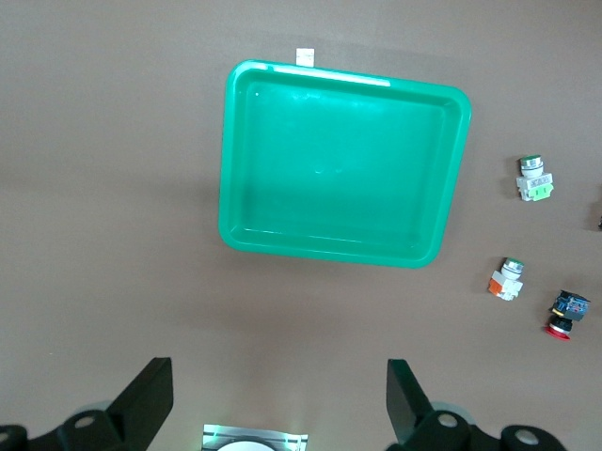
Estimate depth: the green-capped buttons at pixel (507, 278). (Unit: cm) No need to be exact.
Approximately 58 centimeters.
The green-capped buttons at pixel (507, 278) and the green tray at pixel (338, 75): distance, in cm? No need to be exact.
roughly 41 centimeters
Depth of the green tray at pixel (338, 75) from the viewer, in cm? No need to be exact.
Approximately 47 centimeters.
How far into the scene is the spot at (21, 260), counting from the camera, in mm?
The camera is 569 millimeters from the spot at (21, 260).
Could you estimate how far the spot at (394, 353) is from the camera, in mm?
Looks like 646 millimeters.
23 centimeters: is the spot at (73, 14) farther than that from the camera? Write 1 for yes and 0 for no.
1
